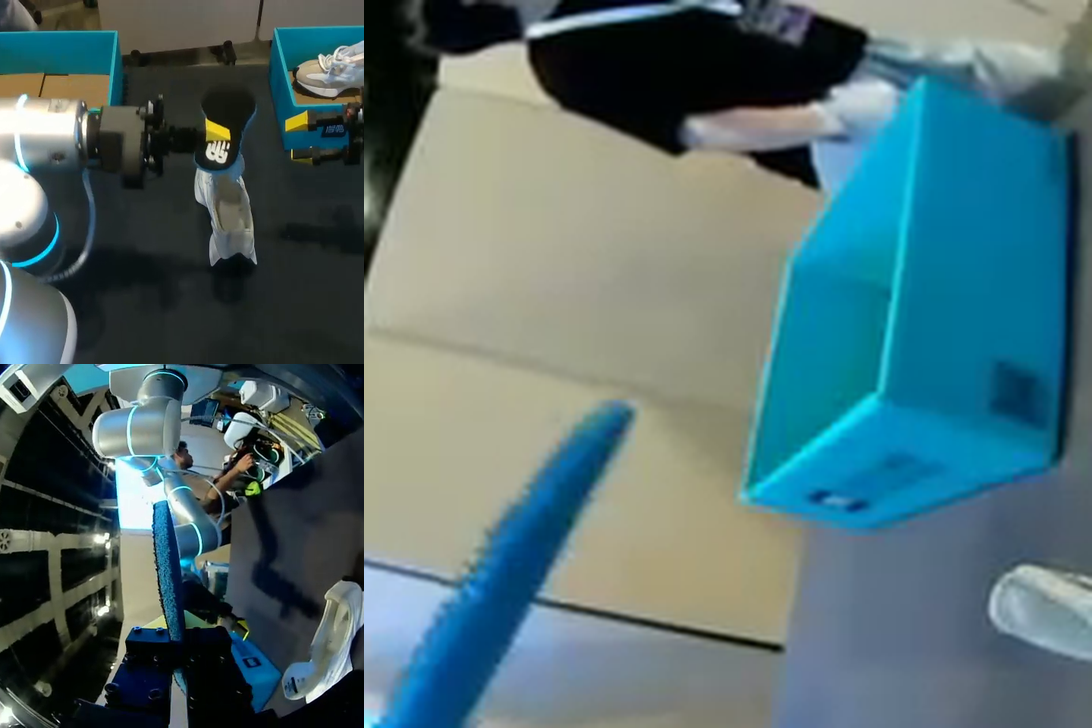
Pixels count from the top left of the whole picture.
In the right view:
Input: Depth reading at the spot at (825, 608)?
A. 0.89 m
B. 1.27 m
Output: A.
Input: Depth reading at the spot at (490, 427)?
A. 2.10 m
B. 1.50 m
C. 1.07 m
D. 0.76 m
Output: A.
Input: Depth reading at the spot at (844, 43)?
A. 1.36 m
B. 0.72 m
C. 2.58 m
Output: A.
Input: Depth reading at the spot at (479, 9)?
A. 0.68 m
B. 0.37 m
C. 2.32 m
D. 1.25 m
Output: D.
Input: Depth reading at the spot at (490, 285)?
A. 1.00 m
B. 1.52 m
C. 0.66 m
D. 2.30 m
Output: D.
Input: Depth reading at the spot at (721, 251)?
A. 1.05 m
B. 2.41 m
C. 1.59 m
Output: B.
Input: does the camera sit more than 1 m from the spot at (765, 699)
A. Yes
B. No
Output: A.
